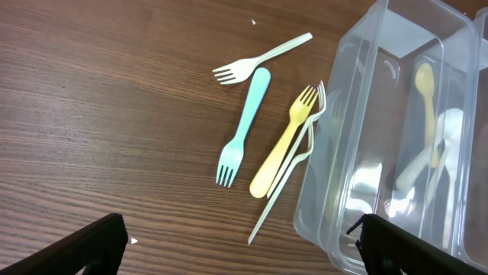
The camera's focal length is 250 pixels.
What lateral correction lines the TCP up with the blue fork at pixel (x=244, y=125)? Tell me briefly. Roughly 1mm right.
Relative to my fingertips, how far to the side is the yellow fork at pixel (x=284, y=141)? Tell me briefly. Something like 50mm right.
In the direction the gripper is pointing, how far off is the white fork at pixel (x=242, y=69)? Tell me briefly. The white fork at pixel (x=242, y=69) is 250mm ahead.
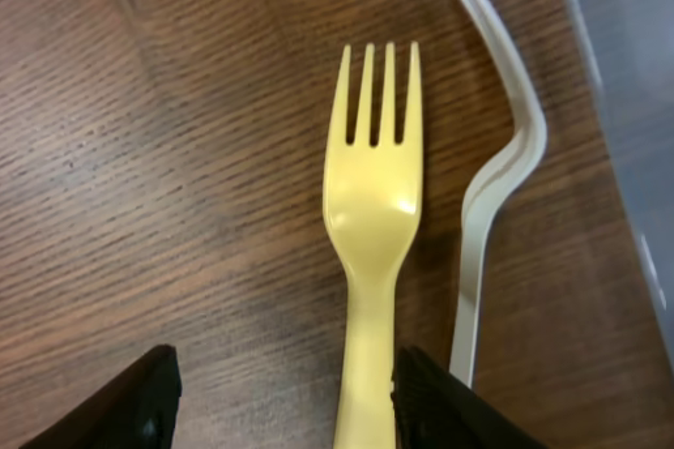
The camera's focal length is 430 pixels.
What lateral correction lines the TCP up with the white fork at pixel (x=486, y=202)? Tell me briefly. Roughly 54mm right.
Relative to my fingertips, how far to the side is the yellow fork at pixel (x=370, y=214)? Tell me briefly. Something like 22mm right.
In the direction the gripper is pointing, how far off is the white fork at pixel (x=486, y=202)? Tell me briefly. The white fork at pixel (x=486, y=202) is 32mm ahead.
